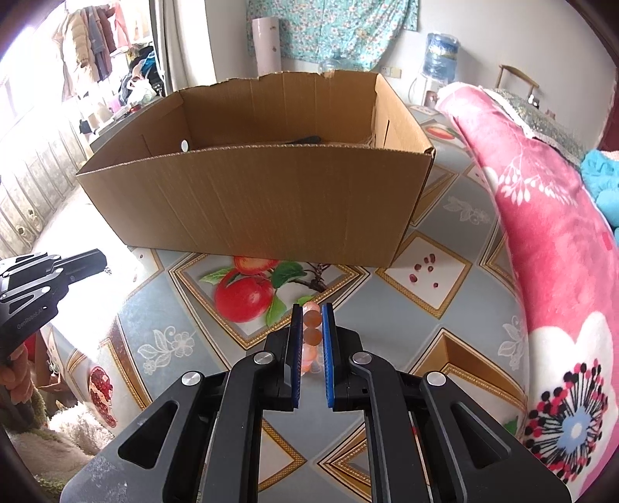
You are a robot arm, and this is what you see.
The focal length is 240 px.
Can you estimate how far pixel [144, 370] is from pixel [465, 168]? I need it in millimeters. Return JSON. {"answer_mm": 443}
I want to know how far pixel [276, 305] is from pixel [188, 123]. I need it in millimeters. Return JSON. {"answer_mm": 324}
camera to pixel [130, 377] distance pls
I need it in millimeters. Return JSON. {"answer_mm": 136}
Give me the direct distance from pixel [130, 377] to pixel [397, 83]. I need it in millimeters. Return JSON. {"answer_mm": 2196}
pixel [188, 123] further than 500 millimetres from cam
Return JSON. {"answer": false}
